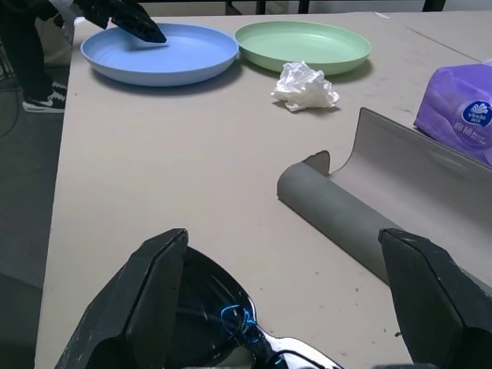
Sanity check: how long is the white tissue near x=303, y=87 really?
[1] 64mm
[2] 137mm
[1] 64mm
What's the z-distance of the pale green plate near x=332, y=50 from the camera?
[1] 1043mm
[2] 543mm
[2] 543mm
